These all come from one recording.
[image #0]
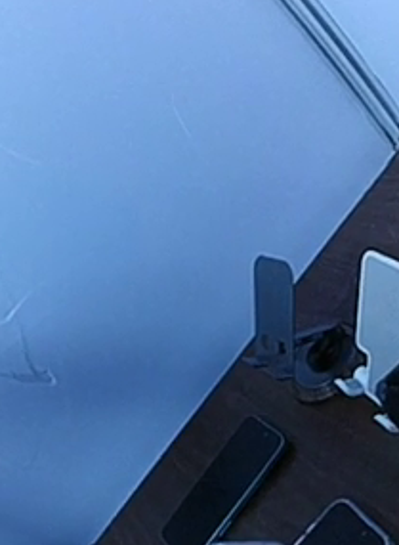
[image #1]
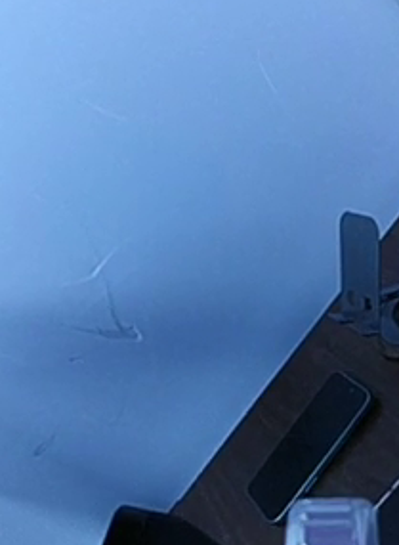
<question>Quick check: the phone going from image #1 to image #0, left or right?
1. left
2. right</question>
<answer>1.</answer>
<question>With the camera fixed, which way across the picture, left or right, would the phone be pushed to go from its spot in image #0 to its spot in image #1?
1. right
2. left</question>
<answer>1.</answer>
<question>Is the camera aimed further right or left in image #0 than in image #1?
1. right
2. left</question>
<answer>1.</answer>
